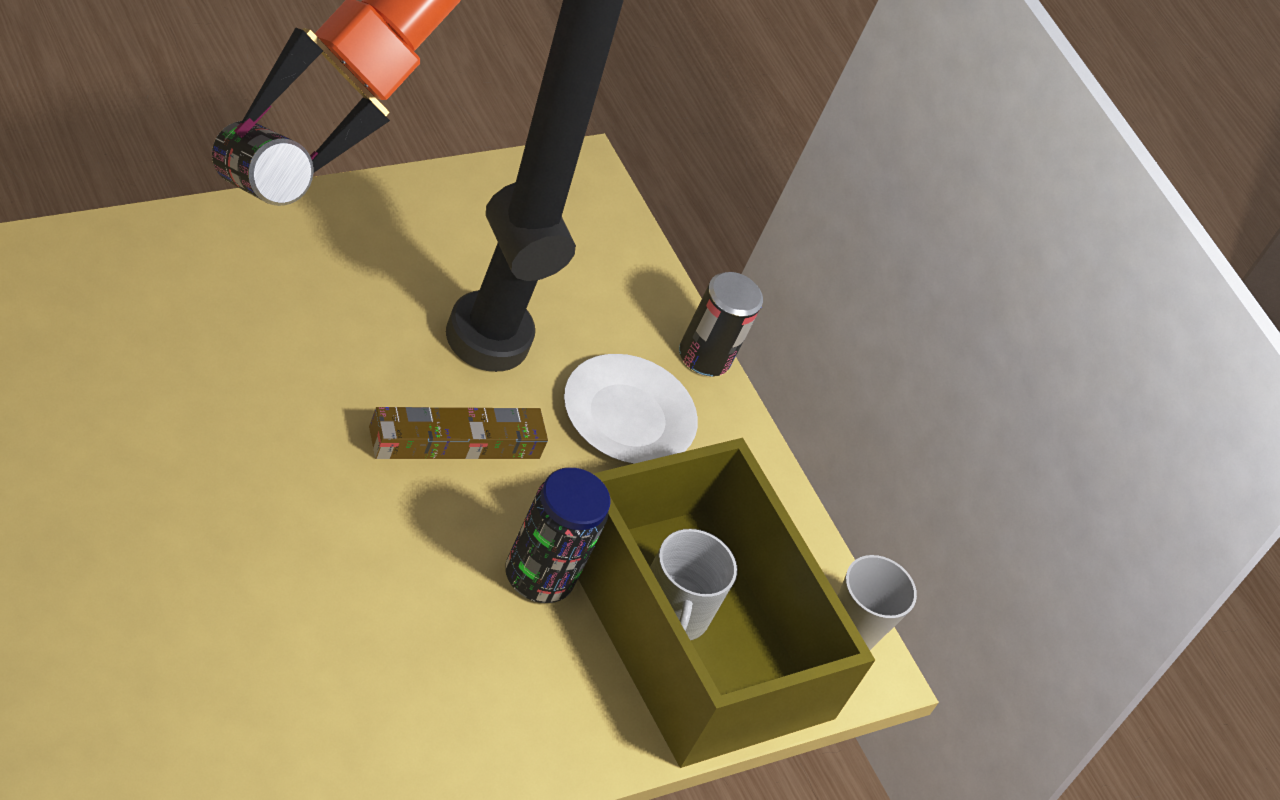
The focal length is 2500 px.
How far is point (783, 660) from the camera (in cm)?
272.6
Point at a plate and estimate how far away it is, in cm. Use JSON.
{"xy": [630, 408], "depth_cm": 288.5}
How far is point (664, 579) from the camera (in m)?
2.642
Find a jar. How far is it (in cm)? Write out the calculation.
Pixel: (558, 535)
Edge pixels: (525, 519), (591, 551)
Size in pixels = √((591 − 525)² + (551 − 519)²) = 73 px
Real size ≈ 7.6 cm
Distance = focal length × real size / size in pixels = 2500 × 7.6 / 73 = 260.3 cm
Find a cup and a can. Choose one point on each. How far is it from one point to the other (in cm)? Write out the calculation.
Cup: pixel (876, 596), depth ≈ 276.9 cm
Can: pixel (263, 164), depth ≈ 241.3 cm
Gap across the image ≈ 76.8 cm
Depth gap = 276.9 − 241.3 = 35.6 cm
Total distance = √(gap across the image² + depth gap²) = √(76.8² + 35.6²) = 84.6 cm
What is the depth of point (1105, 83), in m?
4.704
